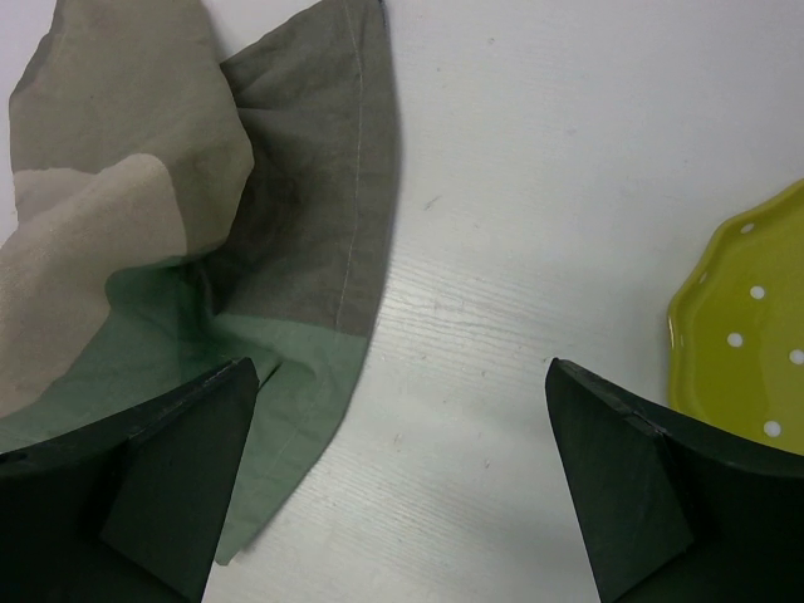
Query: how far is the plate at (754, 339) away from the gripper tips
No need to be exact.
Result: 8 inches
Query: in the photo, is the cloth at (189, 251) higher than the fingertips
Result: yes
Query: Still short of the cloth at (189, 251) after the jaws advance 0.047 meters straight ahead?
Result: yes
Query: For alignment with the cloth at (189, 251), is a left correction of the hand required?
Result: yes
